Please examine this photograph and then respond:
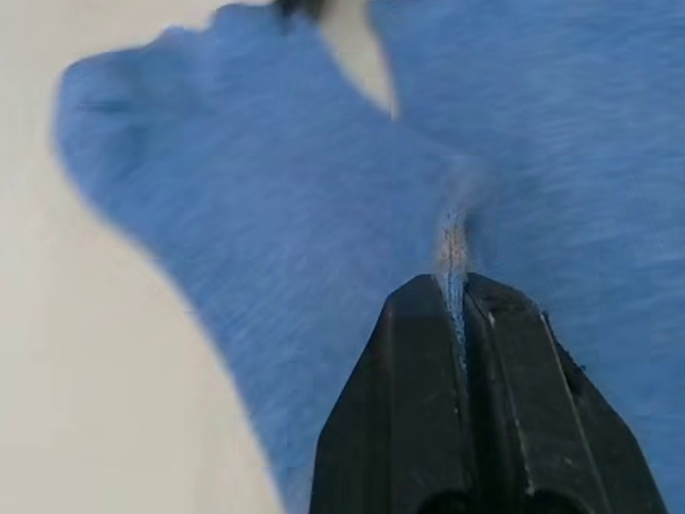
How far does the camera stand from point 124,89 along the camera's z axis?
210mm

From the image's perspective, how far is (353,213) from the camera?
0.521ft

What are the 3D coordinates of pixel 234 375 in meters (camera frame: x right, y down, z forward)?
(-0.026, 0.028, 0.158)

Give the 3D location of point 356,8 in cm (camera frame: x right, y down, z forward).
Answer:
(0.5, -8.5, 21.8)

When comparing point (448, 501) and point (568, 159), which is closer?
point (448, 501)

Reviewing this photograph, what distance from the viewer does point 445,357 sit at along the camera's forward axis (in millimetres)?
71

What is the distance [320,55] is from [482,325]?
151mm

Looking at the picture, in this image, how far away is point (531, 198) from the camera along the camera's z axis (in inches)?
5.78

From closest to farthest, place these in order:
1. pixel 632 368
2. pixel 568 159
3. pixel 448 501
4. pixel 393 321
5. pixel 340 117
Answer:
1. pixel 448 501
2. pixel 393 321
3. pixel 632 368
4. pixel 568 159
5. pixel 340 117

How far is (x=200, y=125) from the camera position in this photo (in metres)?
0.205

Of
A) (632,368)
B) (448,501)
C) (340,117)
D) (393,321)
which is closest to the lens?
(448,501)

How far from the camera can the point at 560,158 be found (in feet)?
0.493

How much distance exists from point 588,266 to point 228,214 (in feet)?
0.314

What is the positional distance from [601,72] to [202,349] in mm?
126

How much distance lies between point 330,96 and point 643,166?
0.307 feet

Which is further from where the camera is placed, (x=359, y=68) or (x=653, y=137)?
(x=359, y=68)

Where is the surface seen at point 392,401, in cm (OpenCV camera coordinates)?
(0.5, 1.5, 6.6)

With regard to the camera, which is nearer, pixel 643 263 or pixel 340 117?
pixel 643 263

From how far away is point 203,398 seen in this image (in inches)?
6.35

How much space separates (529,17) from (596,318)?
97mm

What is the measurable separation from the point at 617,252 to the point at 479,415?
79mm

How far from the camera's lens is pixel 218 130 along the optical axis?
20.2 centimetres

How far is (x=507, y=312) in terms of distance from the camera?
7.8cm
